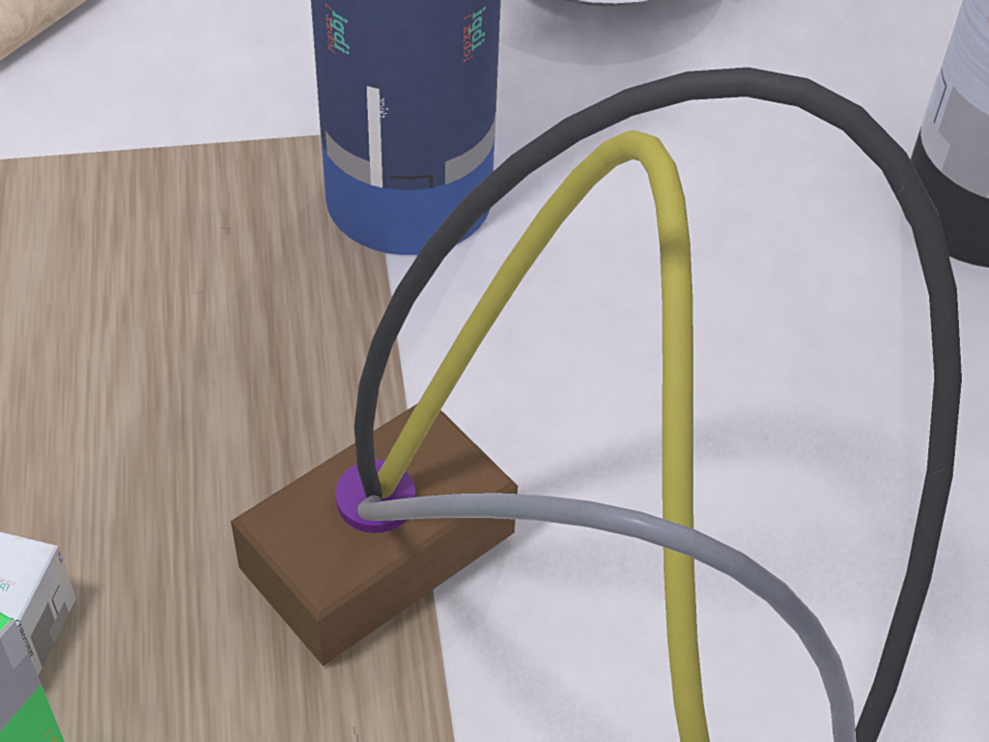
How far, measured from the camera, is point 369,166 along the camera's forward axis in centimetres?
65.4

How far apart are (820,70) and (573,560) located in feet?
1.043

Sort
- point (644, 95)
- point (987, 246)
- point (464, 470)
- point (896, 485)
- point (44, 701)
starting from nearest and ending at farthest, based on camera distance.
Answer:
point (644, 95)
point (44, 701)
point (464, 470)
point (896, 485)
point (987, 246)

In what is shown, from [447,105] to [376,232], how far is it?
0.078m

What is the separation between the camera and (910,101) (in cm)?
76.8

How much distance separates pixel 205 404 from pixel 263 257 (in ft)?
0.274

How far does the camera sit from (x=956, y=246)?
27.44 inches

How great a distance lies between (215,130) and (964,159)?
0.340m

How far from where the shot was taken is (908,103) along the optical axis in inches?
30.20

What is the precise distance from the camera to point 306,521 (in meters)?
0.560

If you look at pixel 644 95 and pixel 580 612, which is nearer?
pixel 644 95

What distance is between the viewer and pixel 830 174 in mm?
734

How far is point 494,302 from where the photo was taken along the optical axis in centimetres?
50.5

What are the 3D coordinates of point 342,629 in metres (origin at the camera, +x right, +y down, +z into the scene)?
(-0.054, 0.091, 0.553)

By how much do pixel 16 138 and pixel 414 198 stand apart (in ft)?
0.669

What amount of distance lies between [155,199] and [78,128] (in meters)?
0.064

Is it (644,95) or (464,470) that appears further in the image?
(464,470)

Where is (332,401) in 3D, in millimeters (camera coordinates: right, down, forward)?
(-66, 12, 639)

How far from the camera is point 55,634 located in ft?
1.852

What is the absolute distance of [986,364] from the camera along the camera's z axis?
2.178 feet

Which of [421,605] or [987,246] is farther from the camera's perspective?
[987,246]

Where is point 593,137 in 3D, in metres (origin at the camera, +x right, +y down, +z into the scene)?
(0.047, -0.111, 0.745)

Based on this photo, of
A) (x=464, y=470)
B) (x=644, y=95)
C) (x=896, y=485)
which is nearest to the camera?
(x=644, y=95)
